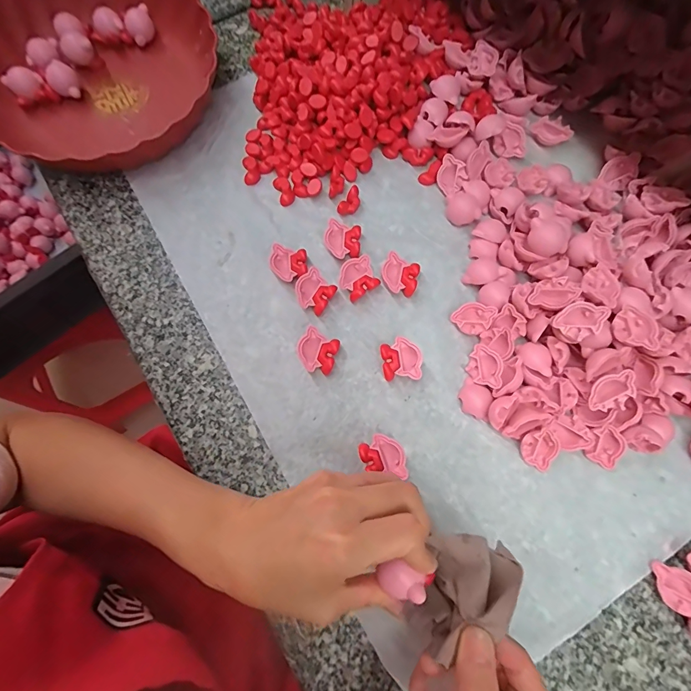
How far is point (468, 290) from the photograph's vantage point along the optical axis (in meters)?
0.346

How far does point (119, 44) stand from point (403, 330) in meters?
0.452

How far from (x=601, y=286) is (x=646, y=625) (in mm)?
253

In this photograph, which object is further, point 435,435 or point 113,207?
point 113,207

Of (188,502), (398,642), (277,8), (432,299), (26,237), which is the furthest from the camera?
(26,237)

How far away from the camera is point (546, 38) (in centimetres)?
36.4

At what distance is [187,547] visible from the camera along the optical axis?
217 millimetres

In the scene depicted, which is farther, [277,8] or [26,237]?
[26,237]

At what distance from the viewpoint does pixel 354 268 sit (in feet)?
1.108

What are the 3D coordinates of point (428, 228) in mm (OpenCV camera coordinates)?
(82, -115, 366)

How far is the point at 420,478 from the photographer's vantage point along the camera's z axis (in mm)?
299

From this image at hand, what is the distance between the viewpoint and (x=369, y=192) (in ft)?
1.238

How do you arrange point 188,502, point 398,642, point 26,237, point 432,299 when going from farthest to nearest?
point 26,237 → point 432,299 → point 398,642 → point 188,502

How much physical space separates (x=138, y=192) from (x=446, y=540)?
415mm

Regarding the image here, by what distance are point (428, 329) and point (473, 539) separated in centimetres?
17.0

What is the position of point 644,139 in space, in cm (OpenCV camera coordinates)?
(28.1, -19.3, 35.0)

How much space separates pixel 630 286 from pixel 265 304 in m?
0.303

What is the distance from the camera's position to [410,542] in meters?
0.192

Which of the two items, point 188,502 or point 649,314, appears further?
point 649,314

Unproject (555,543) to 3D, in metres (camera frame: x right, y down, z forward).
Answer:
(0.161, 0.151, 0.286)

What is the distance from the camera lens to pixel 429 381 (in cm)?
32.1

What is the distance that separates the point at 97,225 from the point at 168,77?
19.2 cm

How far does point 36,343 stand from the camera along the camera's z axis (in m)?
0.559
